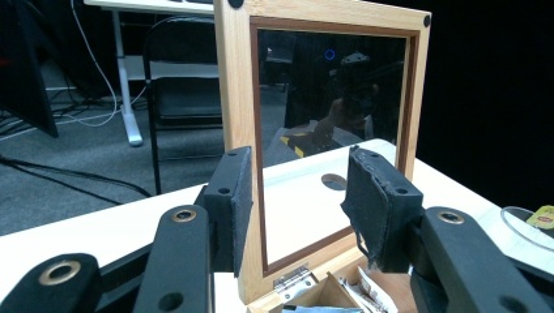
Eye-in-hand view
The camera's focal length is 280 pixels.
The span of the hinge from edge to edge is 0.7 inches.
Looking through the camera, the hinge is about 9.7 inches away.
